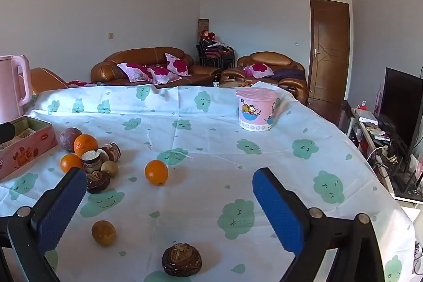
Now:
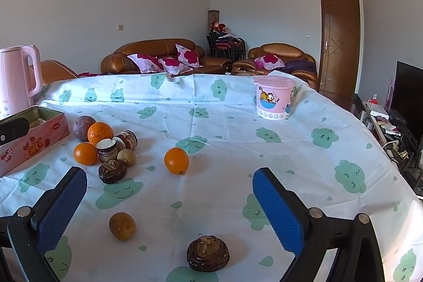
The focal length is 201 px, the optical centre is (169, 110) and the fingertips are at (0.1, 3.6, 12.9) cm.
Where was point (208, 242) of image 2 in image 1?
[181, 249]
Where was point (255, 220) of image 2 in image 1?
[230, 229]
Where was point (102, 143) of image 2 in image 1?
[87, 155]
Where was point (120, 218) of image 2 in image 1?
[101, 225]
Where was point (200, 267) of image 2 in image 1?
[173, 271]
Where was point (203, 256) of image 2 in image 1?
[175, 262]
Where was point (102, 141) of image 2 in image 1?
[87, 152]
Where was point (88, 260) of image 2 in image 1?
[73, 263]
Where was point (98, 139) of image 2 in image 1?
[83, 150]
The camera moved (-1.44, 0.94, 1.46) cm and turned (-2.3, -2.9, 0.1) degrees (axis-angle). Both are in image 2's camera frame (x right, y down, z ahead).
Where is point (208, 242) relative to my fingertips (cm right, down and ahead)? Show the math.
In image 1: (181, 249)
Lens distortion: too large to triangulate
Depth by eye ~ 14.4 cm
Right of the camera ~ 3.4 cm
Down from the camera ~ 11.3 cm
Offset = (right, down, depth) - fingertips = (3.4, 11.3, 14.4) - (0.1, 3.6, 12.9) = (3.3, 7.7, 1.5) cm
Between the fingers? no
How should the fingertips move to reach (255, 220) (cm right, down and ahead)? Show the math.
In image 1: (230, 229)
Lens distortion: too large to triangulate
Depth by eye ~ 18.1 cm
Right of the camera ~ 9.4 cm
Down from the camera ~ 12.0 cm
Offset = (right, down, depth) - fingertips = (9.4, 12.0, 18.1) - (0.1, 3.6, 12.9) = (9.3, 8.4, 5.2) cm
Between the fingers? no
